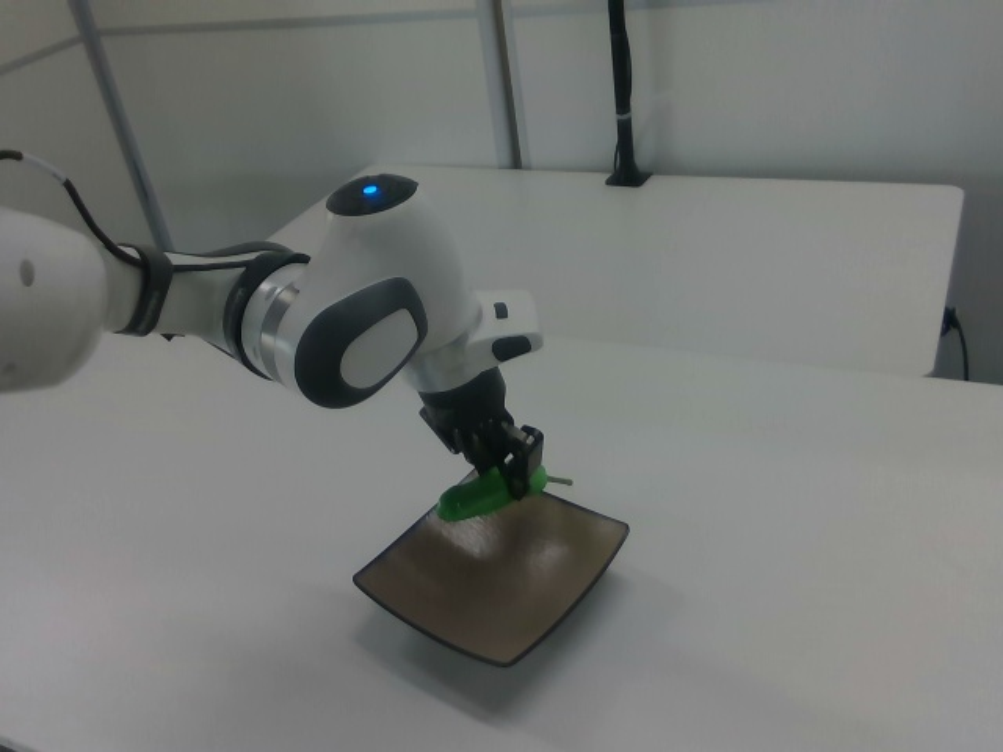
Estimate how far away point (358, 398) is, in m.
0.712
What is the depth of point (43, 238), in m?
0.527
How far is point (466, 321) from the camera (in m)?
0.767
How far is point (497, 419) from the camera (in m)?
0.841
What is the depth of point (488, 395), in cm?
82.3
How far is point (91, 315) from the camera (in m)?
0.546
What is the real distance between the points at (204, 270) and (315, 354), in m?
0.126
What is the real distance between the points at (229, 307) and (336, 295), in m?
0.103
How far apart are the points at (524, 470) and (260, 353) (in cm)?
27.5
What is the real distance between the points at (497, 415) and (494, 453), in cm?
4.9
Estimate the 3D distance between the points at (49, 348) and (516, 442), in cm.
42.4
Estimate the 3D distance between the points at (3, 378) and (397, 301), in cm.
26.8
